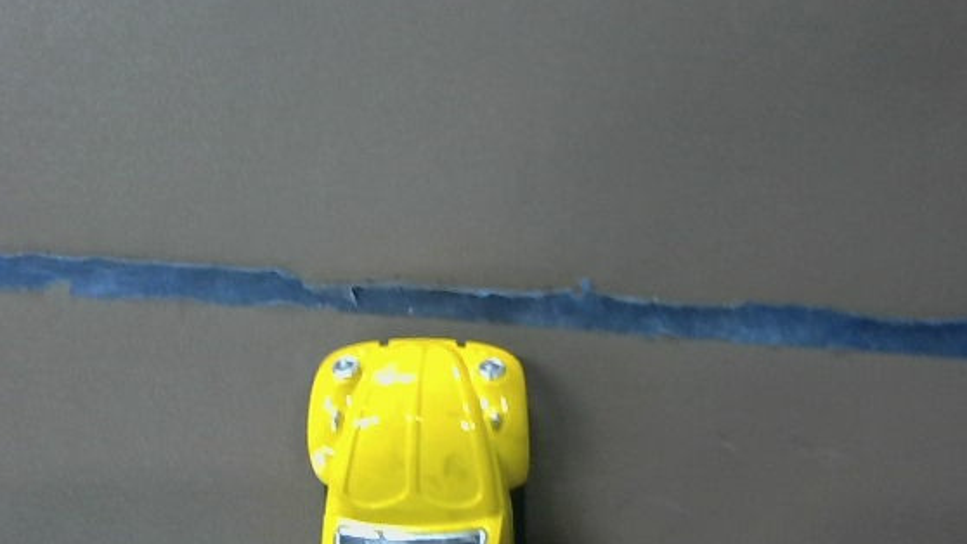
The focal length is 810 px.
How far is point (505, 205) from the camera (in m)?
0.187
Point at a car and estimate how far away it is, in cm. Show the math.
Location: (416, 420)
Edge pixels: (324, 505), (512, 505)
Size in the image = 512 − 324 = 188 px
Actual size ≈ 3.9 cm
Depth = focal length × actual size / size in the image = 810 × 3.9 / 188 = 16.8 cm
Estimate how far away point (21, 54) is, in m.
0.188
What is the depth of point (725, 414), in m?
0.189
